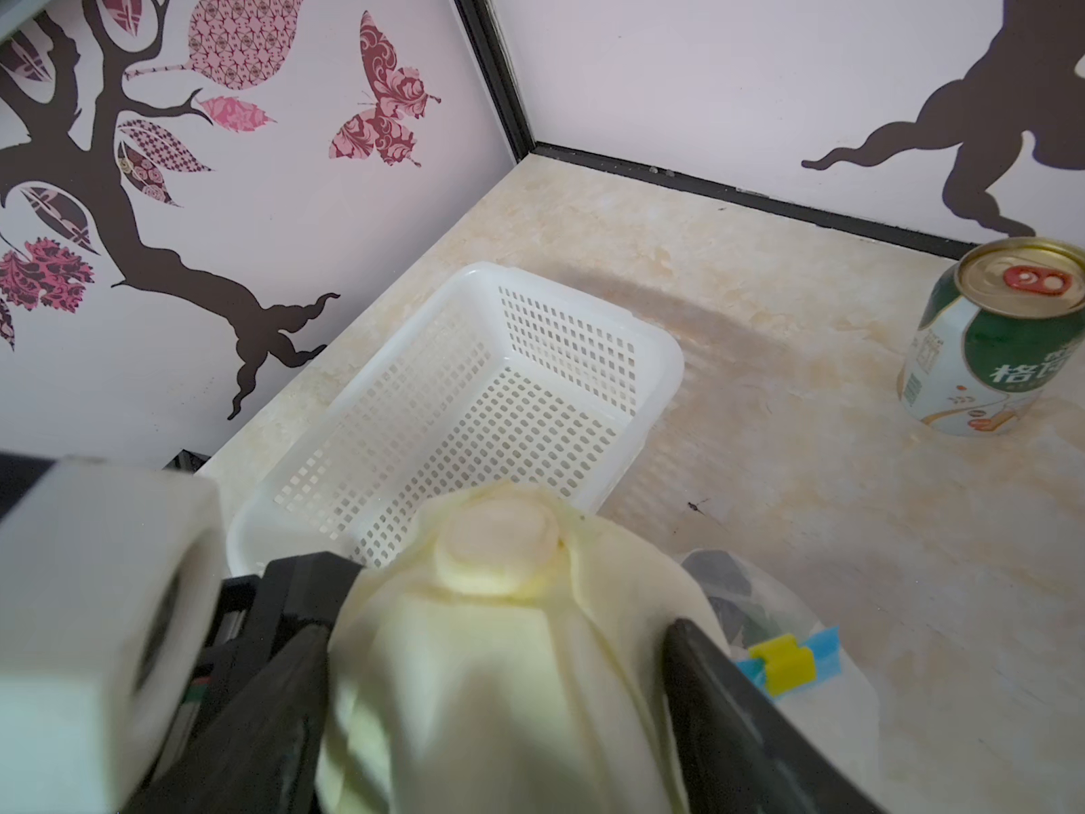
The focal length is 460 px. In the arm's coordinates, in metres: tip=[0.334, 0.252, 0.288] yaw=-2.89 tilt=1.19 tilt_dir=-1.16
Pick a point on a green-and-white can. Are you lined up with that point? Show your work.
Green-and-white can: at (1018, 303)
Where the gripper would land if lowered straight down: (652, 740)
Error right in the picture ≈ 0.236 m
Error up in the picture ≈ 0.157 m
Picture right, in the arm's axes = (cos(yaw), sin(yaw)) = (cos(-2.89), sin(-2.89)) = (-0.969, -0.249)
Picture up, in the arm's axes = (-sin(yaw), cos(yaw)) = (0.249, -0.969)
Move = error right × picture right + error up × picture up = 0.236 × (-0.969, -0.249) + 0.157 × (0.249, -0.969) = (-0.190, -0.211) m
New position = tip + move = (0.334, 0.252) + (-0.190, -0.211) = (0.144, 0.041) m
Distance to move = √((-0.190)² + (-0.211)²) = 0.284 m
Lined up (within 0.02 m)? 0.284 ≥ 0.02, so no
